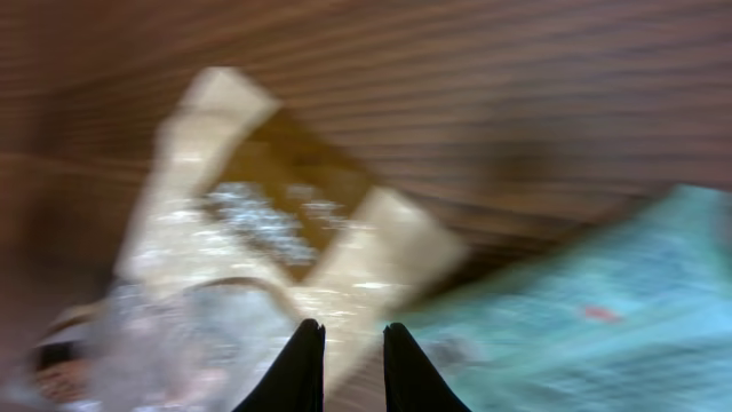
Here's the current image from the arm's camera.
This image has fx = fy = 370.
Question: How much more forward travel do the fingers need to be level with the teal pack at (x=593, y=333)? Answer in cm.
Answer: 3.9 cm ahead.

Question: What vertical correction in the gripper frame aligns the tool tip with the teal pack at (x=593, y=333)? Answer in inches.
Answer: You'd move 1.4 in down.

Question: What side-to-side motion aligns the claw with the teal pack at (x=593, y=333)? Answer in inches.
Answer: Probably 3.6 in to the right.

